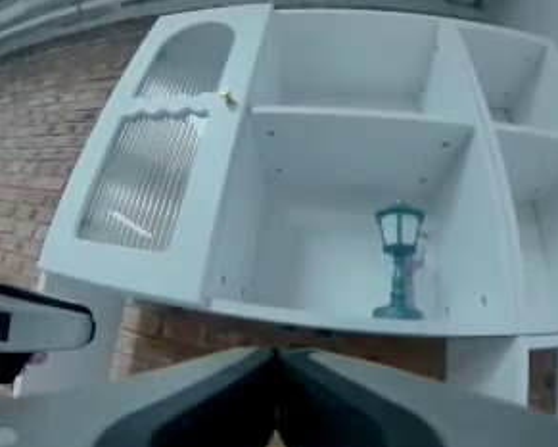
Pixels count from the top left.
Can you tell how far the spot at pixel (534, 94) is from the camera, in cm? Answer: About 56.3cm
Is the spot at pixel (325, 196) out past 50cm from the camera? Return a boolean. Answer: True
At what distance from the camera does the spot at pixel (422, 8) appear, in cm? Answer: About 104.7cm
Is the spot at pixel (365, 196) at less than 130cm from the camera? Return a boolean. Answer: True
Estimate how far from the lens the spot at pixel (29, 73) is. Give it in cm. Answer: About 118.3cm
